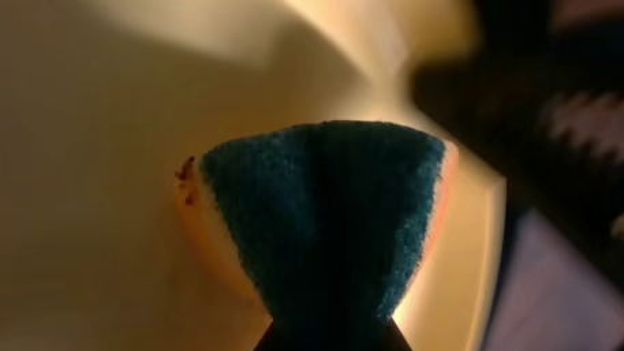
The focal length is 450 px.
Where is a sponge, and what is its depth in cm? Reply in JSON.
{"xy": [310, 200], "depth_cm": 8.0}
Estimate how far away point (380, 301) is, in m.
0.074
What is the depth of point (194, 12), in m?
0.094
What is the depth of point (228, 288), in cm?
10.8
